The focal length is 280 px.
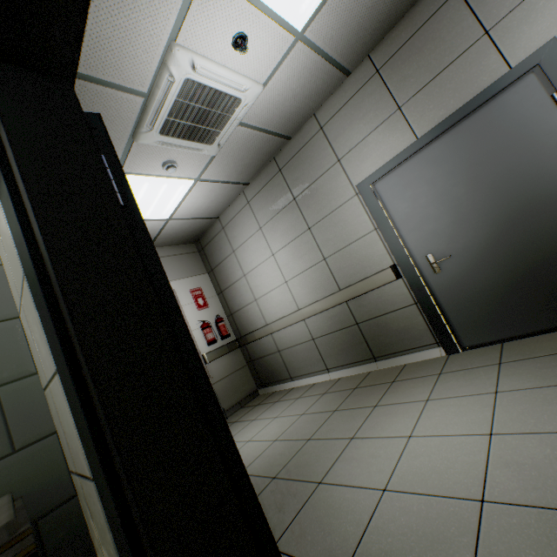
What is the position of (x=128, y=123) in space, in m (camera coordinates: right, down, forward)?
(-1.35, -1.40, 2.51)

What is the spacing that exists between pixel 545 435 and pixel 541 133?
2312mm

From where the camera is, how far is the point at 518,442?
1.49 metres

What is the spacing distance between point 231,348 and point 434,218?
13.1 feet

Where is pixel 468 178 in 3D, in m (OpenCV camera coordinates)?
(1.82, -0.95, 2.66)

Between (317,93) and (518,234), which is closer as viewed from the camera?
(518,234)

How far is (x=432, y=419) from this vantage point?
203 centimetres

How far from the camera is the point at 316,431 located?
272 centimetres

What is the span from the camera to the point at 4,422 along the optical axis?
3.39 ft

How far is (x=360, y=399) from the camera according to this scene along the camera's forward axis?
9.78ft

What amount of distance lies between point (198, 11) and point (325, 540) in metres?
3.35

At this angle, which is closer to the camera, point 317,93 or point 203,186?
point 317,93

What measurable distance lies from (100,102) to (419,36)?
299cm

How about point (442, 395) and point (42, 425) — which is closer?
point (42, 425)

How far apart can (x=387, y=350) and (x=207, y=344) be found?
301 centimetres

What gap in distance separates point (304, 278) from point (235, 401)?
263 cm

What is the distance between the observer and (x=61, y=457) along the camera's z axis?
3.59 feet

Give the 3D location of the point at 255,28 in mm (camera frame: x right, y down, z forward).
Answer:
(-184, -1992, 2217)

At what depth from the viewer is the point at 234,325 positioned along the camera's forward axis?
18.0ft

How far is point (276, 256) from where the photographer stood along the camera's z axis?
14.5ft

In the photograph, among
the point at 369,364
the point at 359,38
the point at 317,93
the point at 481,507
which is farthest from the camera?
the point at 369,364

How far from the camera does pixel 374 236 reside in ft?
11.0

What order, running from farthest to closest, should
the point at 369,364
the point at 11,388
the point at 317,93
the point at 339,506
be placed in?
the point at 369,364
the point at 317,93
the point at 339,506
the point at 11,388
